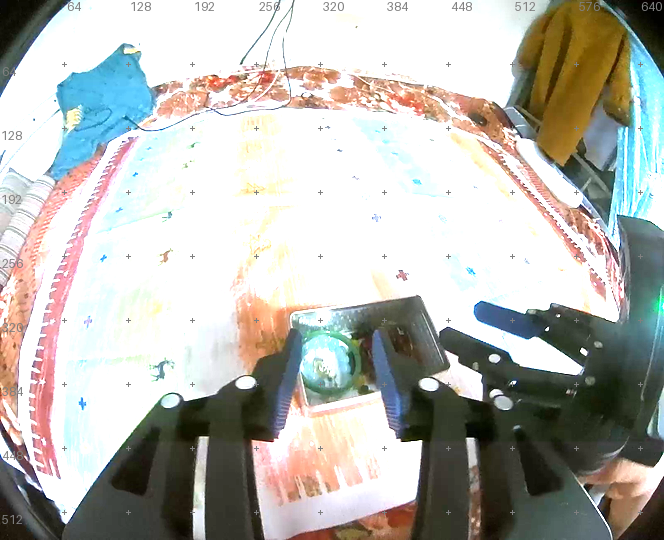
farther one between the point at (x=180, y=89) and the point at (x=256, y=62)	The point at (x=256, y=62)
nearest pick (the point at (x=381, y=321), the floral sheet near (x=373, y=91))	The point at (x=381, y=321)
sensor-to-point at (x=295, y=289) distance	31 cm
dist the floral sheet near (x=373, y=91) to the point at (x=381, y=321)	87 cm
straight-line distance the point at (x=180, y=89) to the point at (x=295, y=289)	88 cm
